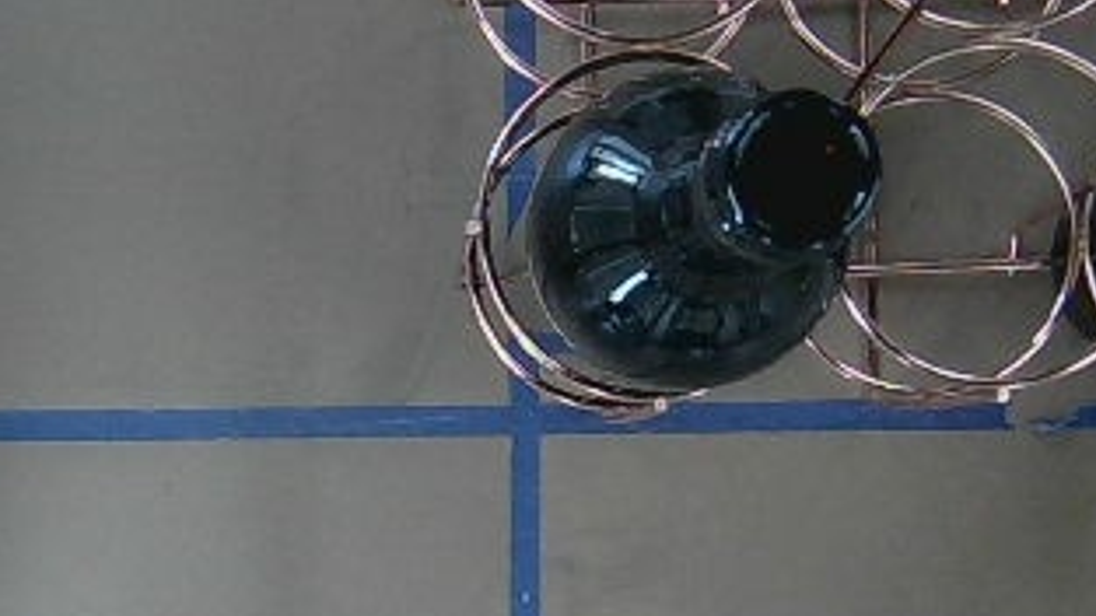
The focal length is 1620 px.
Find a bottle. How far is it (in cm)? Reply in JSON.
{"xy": [702, 204], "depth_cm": 28.0}
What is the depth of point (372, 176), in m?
0.516
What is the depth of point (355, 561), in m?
0.523
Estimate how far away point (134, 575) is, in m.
0.524
